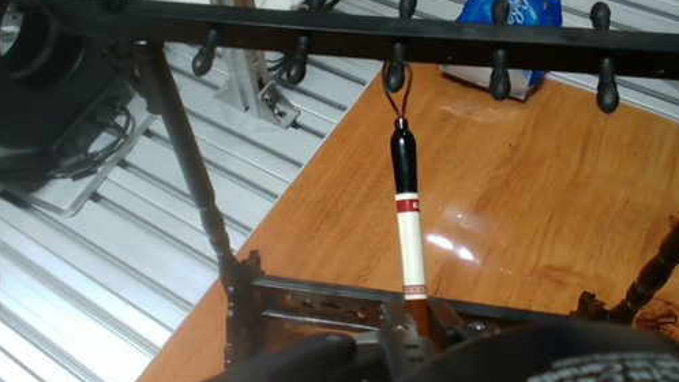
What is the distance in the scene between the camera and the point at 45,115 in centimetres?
57.8

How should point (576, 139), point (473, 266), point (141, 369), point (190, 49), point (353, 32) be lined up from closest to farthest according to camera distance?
point (353, 32) → point (141, 369) → point (473, 266) → point (576, 139) → point (190, 49)

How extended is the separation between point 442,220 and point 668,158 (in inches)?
9.14

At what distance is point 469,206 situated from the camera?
1.934ft

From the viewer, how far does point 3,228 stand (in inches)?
23.35

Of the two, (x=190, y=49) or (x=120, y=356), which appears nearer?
(x=120, y=356)

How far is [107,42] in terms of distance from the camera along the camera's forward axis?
24.7cm

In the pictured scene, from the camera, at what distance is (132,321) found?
534 millimetres

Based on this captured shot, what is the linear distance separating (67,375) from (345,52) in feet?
1.352

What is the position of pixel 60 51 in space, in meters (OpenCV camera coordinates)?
(-0.275, -0.138, 0.595)

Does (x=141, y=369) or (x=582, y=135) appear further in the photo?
(x=582, y=135)

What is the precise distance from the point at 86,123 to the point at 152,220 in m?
0.132

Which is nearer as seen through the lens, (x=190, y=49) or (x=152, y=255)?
(x=152, y=255)

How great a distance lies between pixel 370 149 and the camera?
63.3 cm

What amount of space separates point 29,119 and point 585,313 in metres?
0.496

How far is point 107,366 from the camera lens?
51.1cm

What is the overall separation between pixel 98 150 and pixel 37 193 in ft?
0.238

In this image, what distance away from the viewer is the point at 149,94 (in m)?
0.267

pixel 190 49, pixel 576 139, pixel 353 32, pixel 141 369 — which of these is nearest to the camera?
pixel 353 32

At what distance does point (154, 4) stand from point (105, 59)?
0.040 meters

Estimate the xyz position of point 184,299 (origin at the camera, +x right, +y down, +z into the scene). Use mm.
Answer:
(-138, 96, 545)

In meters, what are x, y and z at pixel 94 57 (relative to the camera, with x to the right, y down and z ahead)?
(-0.247, -0.134, 0.610)

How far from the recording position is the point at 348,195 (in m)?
0.600
